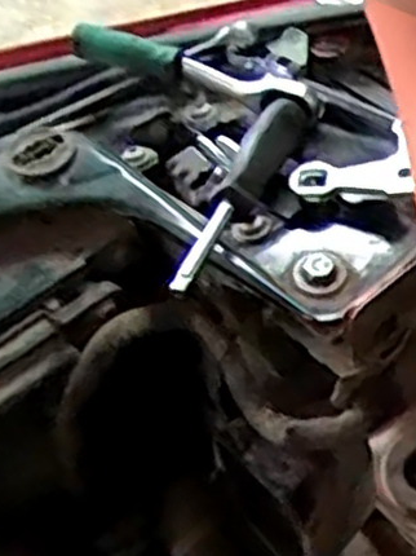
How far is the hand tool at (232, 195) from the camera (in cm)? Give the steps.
Opposite edges: (298, 102), (169, 288)
Physical size across the view ≈ 11.2 cm
Size in the image = √((298 - 169)² + (288 - 102)²) = 226 px
Focal length ≈ 930 px
Depth = focal length × physical size / size in the image = 930 × 11.2 / 226 = 46.1 cm
